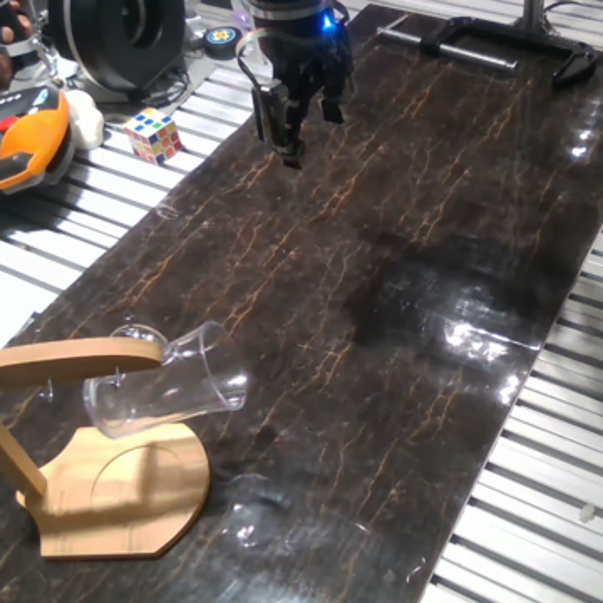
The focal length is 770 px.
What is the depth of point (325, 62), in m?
0.763
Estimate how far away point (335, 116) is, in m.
0.851
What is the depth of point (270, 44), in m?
0.712
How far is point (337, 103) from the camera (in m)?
0.835
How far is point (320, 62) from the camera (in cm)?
76.3
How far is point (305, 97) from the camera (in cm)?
75.5
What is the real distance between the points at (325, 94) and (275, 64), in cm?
11.4
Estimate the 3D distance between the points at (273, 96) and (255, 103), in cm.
2.4
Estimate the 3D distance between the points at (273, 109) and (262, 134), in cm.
3.8
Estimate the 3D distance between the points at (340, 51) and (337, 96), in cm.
4.8
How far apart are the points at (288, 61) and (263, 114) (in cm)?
5.5
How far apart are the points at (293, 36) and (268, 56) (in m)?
0.039
